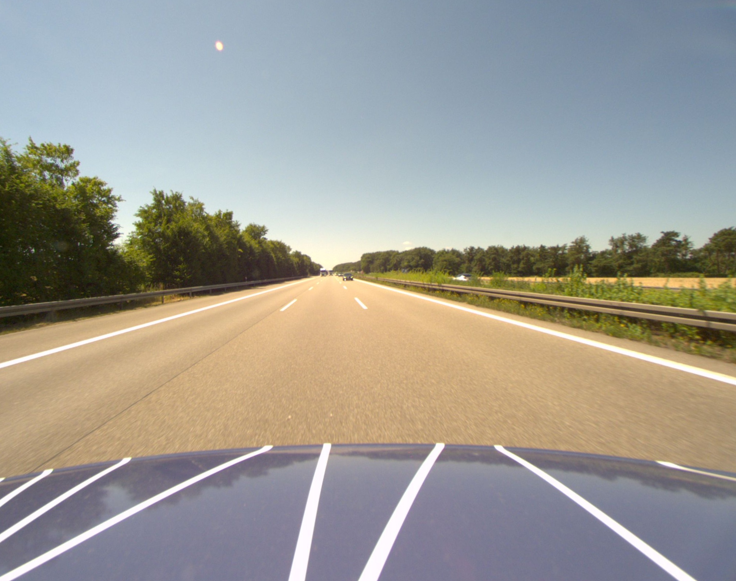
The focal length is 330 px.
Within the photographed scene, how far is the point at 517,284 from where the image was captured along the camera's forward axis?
14.6 m

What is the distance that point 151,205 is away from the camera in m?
24.8

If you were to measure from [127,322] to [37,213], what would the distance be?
21.6ft

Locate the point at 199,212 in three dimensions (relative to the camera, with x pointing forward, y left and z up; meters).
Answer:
(31.74, 17.20, 7.93)

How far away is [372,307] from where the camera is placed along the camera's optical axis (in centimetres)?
1529

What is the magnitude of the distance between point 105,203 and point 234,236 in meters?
25.1

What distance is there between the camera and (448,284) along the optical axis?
19.4m

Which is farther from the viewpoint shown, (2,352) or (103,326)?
(103,326)

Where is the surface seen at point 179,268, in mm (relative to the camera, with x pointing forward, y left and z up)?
(24028, 14557, 1670)

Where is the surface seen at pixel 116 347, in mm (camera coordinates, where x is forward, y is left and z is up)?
(7355, 6041, -1377)

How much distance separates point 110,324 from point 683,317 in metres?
15.6

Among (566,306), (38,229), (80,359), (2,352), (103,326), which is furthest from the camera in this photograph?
(38,229)

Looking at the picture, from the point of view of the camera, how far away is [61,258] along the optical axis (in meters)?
13.7

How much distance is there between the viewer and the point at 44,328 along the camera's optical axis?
10.2 meters

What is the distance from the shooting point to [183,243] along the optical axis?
25.2 m

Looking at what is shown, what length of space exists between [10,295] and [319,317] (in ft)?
39.8

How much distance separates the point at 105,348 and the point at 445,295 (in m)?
15.3

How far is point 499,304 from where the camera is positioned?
13169 millimetres

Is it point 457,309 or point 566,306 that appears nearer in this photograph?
point 566,306

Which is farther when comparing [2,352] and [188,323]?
[188,323]

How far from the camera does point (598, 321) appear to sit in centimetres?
947

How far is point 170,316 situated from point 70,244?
6.40 m

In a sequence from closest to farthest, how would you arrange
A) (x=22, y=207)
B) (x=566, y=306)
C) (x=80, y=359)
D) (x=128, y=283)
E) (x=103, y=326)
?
(x=80, y=359)
(x=566, y=306)
(x=103, y=326)
(x=22, y=207)
(x=128, y=283)
